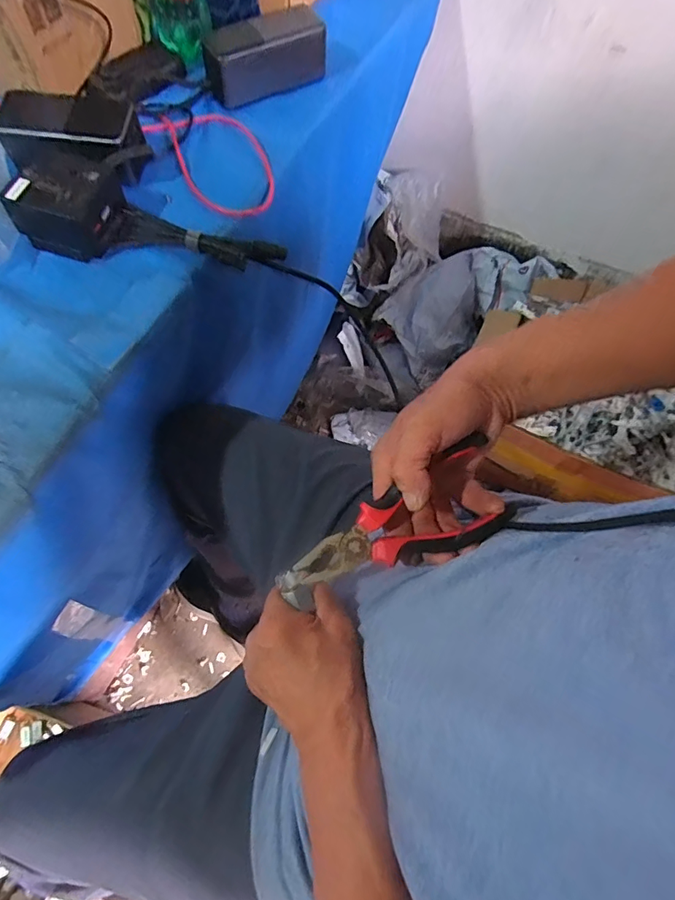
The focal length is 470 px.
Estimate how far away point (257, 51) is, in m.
0.496
